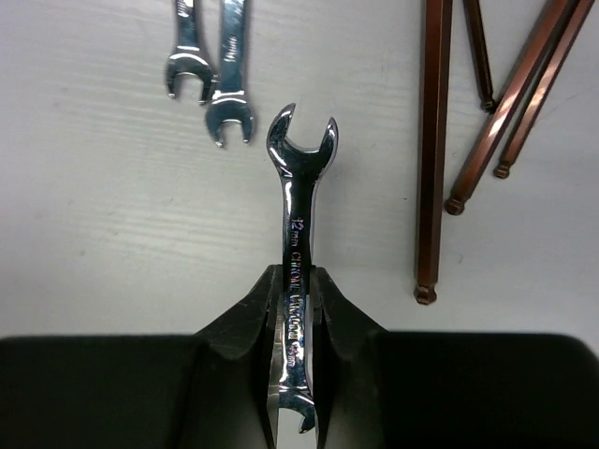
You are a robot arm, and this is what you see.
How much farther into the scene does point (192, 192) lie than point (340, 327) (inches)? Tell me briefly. Around 3.3 in deeper.
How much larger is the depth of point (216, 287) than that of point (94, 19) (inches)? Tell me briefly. By about 1.5 in.
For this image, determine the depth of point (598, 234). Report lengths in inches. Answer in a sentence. I'd say 6.8 in.
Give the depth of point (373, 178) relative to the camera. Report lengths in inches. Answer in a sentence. Point (373, 178) sits about 6.5 in away.
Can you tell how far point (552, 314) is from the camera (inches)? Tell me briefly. Close to 7.4 in.
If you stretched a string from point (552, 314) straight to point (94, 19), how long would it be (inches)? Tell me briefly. ~9.9 in
